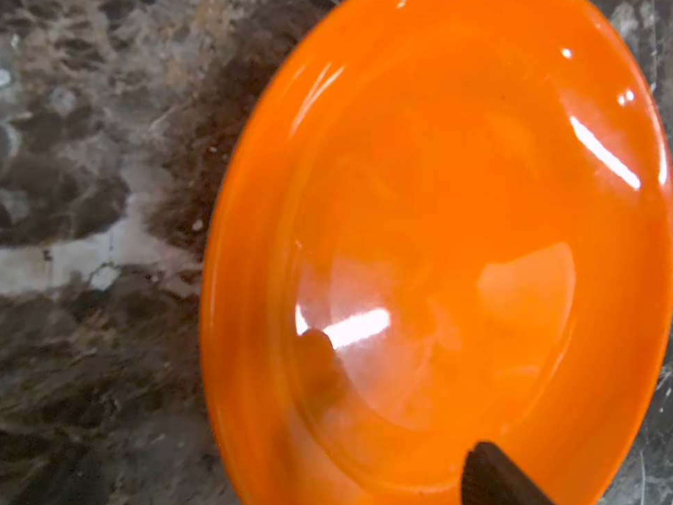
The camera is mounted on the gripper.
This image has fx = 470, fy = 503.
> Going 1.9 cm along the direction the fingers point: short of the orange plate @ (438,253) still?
Yes
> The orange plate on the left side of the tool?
No
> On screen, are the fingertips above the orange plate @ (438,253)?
No
